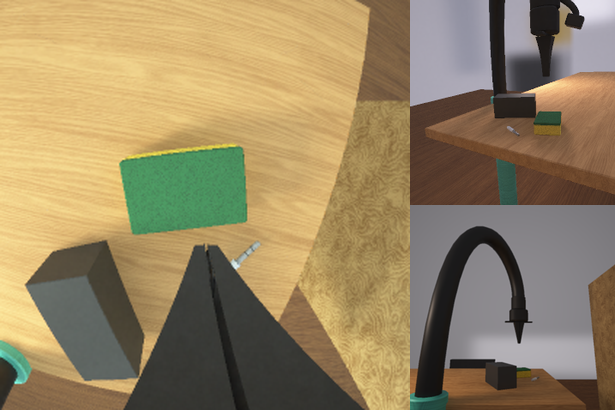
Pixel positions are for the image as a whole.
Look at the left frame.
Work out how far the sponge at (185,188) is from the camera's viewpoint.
approximately 0.215 metres

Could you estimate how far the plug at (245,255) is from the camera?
approximately 0.265 metres

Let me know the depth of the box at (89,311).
approximately 0.204 metres

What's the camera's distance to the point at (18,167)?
approximately 0.226 metres

